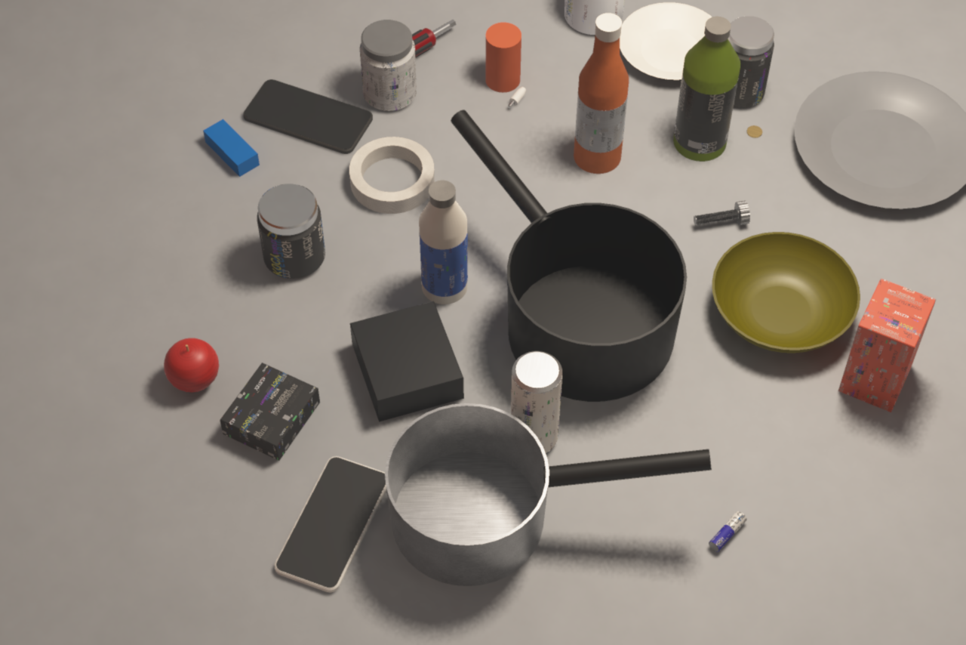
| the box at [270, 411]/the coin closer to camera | the box |
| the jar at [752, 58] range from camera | 2.1 meters |
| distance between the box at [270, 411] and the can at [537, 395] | 0.3 meters |
